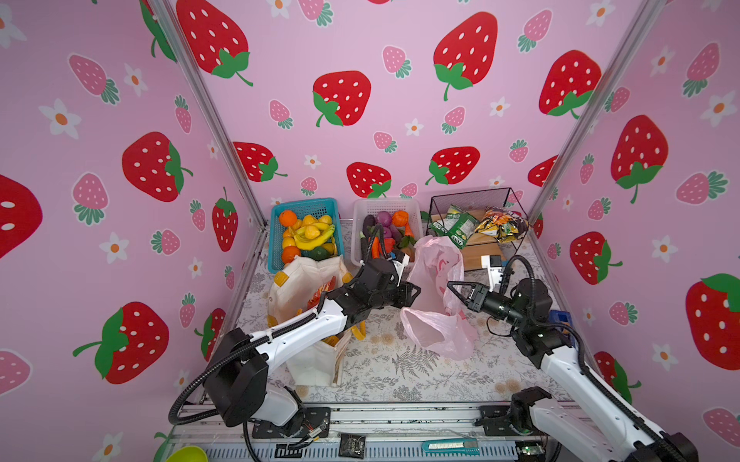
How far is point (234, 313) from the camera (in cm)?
101.0
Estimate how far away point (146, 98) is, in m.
0.760
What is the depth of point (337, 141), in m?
0.990
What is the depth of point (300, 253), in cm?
107.9
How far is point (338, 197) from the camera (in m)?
1.197
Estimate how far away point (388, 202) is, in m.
1.189
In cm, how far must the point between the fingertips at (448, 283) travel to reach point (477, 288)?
7.9
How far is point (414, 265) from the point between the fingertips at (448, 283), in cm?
10.1
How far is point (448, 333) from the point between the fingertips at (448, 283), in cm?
14.5
